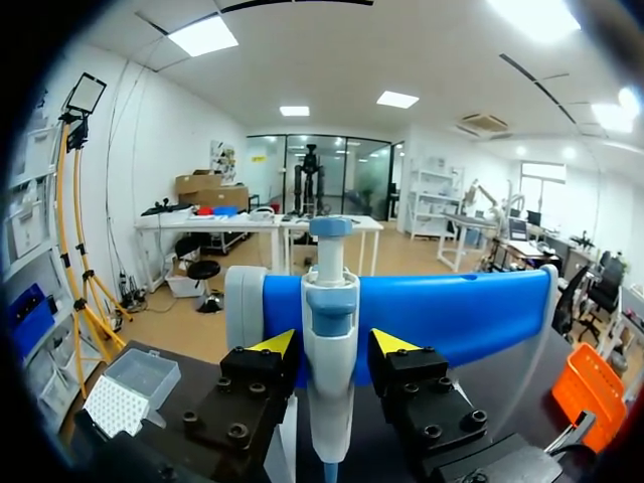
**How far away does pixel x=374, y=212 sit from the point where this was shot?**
Around 5.878 m

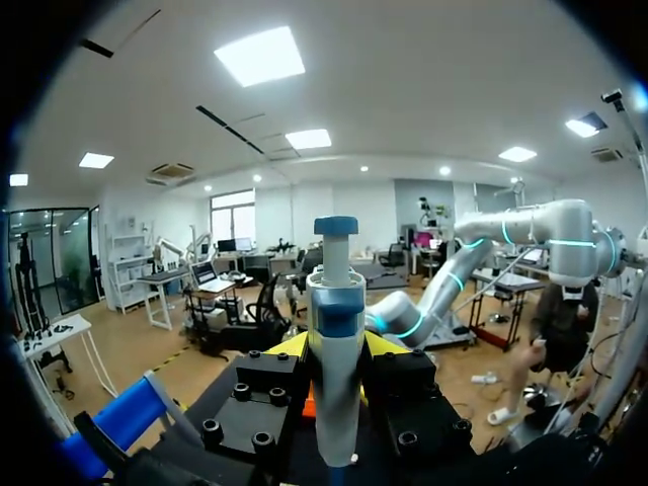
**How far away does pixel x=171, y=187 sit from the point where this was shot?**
Around 3.656 m

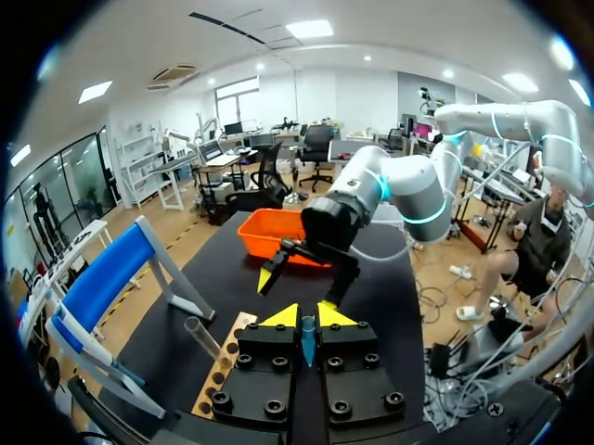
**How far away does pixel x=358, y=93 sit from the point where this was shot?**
Around 3.901 m

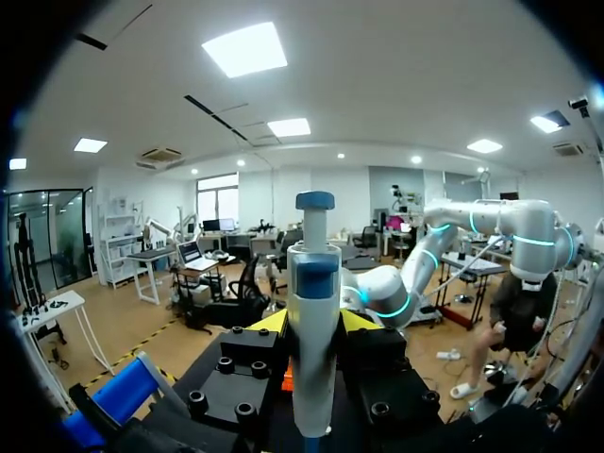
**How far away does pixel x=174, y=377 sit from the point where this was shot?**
Around 1.056 m

